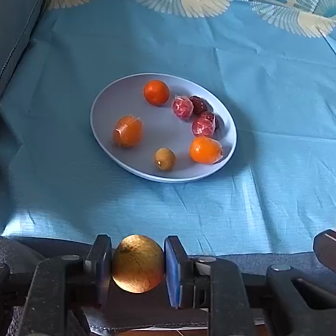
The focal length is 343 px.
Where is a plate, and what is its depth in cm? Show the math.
Location: (104, 125)
Opposite edges: (90, 110), (236, 146)
Size in pixels = √((236 − 90)² + (146 − 110)²) = 150 px
Actual size ≈ 19.7 cm
Depth = focal length × actual size / size in pixels = 343 × 19.7 / 150 = 45.0 cm
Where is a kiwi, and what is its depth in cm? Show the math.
Location: (138, 264)
Opposite edges: (137, 234), (137, 293)
Size in pixels = 293 − 234 = 59 px
Actual size ≈ 2.4 cm
Depth = focal length × actual size / size in pixels = 343 × 2.4 / 59 = 14.0 cm
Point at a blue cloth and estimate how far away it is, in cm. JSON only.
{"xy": [333, 111], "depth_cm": 55.0}
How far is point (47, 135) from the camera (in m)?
0.433
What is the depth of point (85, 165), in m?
0.412
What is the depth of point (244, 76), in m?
0.575
